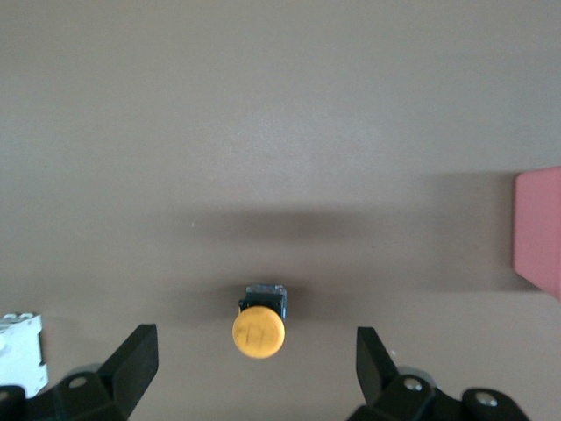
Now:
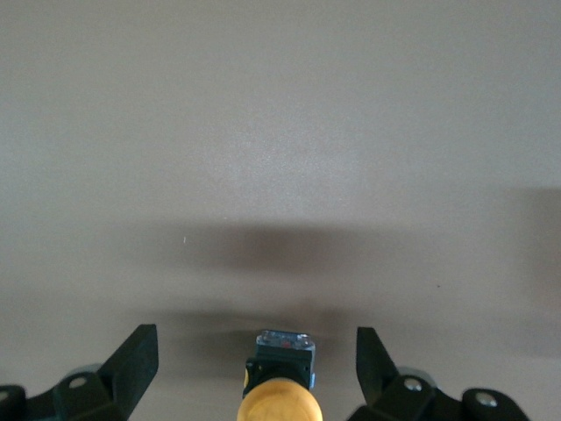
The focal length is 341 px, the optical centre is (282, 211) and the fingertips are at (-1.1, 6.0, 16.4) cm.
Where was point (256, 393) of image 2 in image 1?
[243, 314]
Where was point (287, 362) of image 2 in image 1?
[266, 301]
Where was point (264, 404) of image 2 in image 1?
[248, 320]
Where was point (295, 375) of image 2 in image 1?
[270, 306]
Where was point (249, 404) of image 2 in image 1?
[239, 321]
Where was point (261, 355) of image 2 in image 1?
[249, 297]
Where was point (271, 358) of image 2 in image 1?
[255, 299]
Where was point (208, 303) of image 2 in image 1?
[211, 268]
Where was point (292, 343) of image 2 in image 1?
[271, 290]
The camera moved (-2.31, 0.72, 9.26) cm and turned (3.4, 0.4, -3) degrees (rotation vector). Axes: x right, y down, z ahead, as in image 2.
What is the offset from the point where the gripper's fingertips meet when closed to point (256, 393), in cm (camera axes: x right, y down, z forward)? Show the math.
Same point in image 1: (243, 314)
Lens distortion: small
Corrected for the turn = (243, 314) rotated by (-3.4, -0.4, 3) degrees = (234, 334)
Disparity in y = 334 - 393 = -59 px
Pixels from centre = 334 - 211 = 123 px
Depth = (focal length * move down - pixels from centre * move ahead) / disparity = (341 * 0.72 - 123 * 9.26) / (-59) = (245.52 - 1138.98) / (-59) = -893.46 / (-59) = 15.1 cm
Right of the camera = (x - centre x) * depth / focal length = (256 - 282) * 15.1 / 341 = -1.2 cm
Down from the camera = (y - centre y) * depth / focal length = (393 - 211) * 15.1 / 341 = 8.1 cm
From the fingertips = (right, down, depth) - fingertips = (-1.2, 8.1, 15.1) - (-1.1, 6.0, 16.4) = (-0.1, 2.1, -1.3) cm
Between the fingers? no
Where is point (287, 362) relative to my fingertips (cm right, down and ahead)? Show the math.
Same point in image 1: (266, 301)
Lens distortion: small
Corrected for the turn = (266, 301) rotated by (-3.4, -0.4, 3) degrees = (258, 322)
Disparity in y = 322 - 362 = -40 px
Pixels from centre = 322 - 211 = 111 px
Depth = (focal length * move down - pixels from centre * move ahead) / disparity = (341 * 0.72 - 111 * 9.26) / (-40) = (245.52 - 1027.86) / (-40) = -782.34 / (-40) = 19.6 cm
Right of the camera = (x - centre x) * depth / focal length = (287 - 282) * 19.6 / 341 = 0.3 cm
Down from the camera = (y - centre y) * depth / focal length = (362 - 211) * 19.6 / 341 = 8.7 cm
From the fingertips = (right, down, depth) - fingertips = (0.3, 8.7, 19.6) - (-1.1, 6.0, 16.4) = (1.4, 2.7, 3.2) cm
Between the fingers? no
